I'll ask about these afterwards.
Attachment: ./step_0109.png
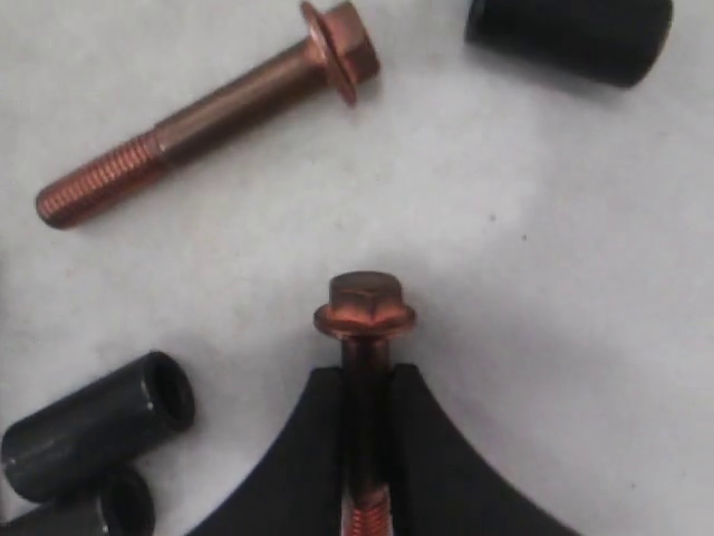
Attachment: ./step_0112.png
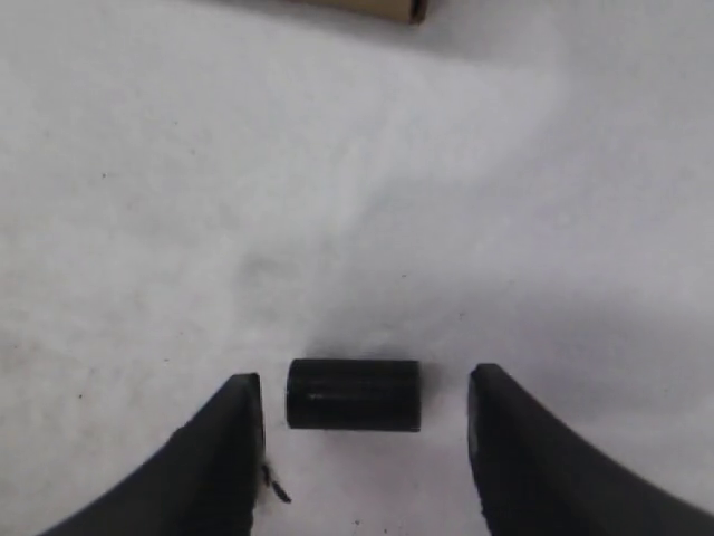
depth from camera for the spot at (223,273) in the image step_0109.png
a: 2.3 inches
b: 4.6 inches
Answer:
b
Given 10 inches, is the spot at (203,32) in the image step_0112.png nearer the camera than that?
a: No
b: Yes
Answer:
b
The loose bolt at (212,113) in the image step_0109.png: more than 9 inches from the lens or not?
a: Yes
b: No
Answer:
b
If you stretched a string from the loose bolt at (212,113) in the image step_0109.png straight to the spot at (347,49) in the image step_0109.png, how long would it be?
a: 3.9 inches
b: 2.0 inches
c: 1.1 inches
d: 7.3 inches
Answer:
c
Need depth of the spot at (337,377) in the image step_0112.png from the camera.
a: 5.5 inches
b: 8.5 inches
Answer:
a
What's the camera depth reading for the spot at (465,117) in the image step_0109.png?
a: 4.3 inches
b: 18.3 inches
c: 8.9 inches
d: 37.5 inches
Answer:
a
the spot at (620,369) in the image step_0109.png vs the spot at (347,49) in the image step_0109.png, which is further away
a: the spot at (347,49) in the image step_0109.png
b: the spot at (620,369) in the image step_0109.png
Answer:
b
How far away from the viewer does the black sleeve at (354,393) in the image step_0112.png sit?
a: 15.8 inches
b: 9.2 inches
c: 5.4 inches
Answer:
c
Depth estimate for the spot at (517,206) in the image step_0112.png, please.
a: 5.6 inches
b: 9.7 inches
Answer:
a
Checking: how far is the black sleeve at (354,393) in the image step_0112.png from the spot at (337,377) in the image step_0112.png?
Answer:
0.2 inches
